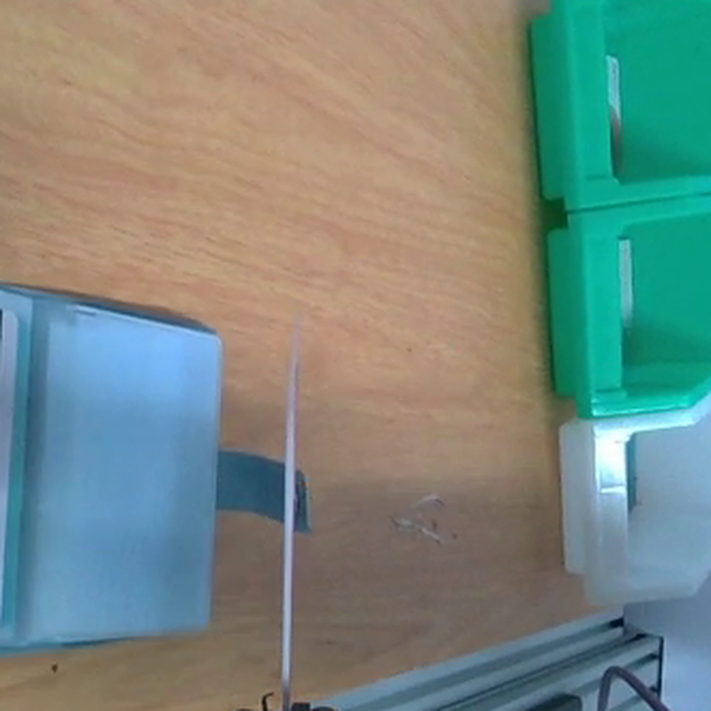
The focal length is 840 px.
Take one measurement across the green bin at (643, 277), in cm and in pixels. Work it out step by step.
Actual span ≈ 11.7 cm
Opposite edges: (642, 204), (654, 410)
Span in the image = √((654 − 642)² + (410 − 204)²) = 206 px
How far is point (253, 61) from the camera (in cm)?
30.6
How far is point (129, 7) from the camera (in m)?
0.26
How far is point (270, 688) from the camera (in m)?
0.33
